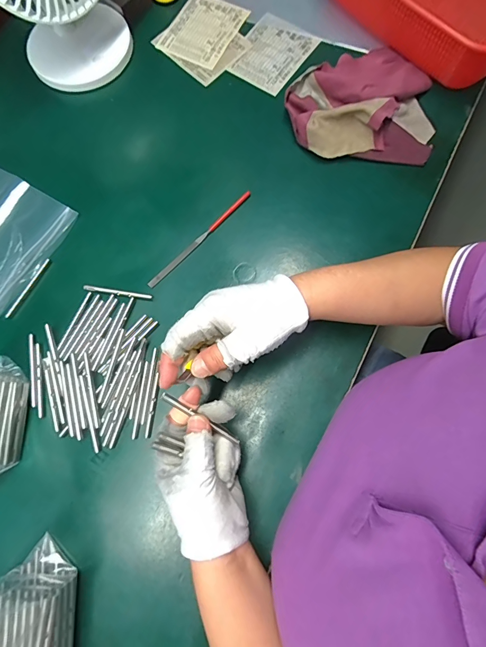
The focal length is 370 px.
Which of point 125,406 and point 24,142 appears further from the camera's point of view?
point 24,142

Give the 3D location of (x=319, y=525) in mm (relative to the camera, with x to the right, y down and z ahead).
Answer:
(57, 150, 270)

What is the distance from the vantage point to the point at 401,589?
0.680ft

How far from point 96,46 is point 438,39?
42.0 centimetres

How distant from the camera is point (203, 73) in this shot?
48.2 centimetres

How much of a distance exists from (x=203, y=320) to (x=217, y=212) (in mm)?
187

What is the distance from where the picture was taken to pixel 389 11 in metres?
0.427

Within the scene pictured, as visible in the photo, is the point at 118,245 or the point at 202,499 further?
the point at 118,245

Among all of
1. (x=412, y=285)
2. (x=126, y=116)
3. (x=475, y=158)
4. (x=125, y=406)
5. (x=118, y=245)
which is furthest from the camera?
(x=475, y=158)

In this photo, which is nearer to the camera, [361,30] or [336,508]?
[336,508]

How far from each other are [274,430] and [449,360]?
0.557 ft

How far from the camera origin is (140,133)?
460mm

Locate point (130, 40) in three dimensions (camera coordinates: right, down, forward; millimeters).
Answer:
(-150, -377, 488)

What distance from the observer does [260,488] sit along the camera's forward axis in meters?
0.351

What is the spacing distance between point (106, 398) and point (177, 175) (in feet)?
0.891

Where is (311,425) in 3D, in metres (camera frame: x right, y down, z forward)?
(0.068, 0.102, 0.363)

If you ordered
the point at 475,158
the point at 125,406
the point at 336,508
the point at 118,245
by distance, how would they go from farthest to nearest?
the point at 475,158 → the point at 118,245 → the point at 125,406 → the point at 336,508

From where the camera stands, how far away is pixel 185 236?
422 mm

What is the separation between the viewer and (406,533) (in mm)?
215

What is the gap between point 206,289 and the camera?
0.407 metres

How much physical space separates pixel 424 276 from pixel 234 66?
0.375 m

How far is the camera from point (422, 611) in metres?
0.195

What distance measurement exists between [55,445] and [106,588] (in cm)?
14.2
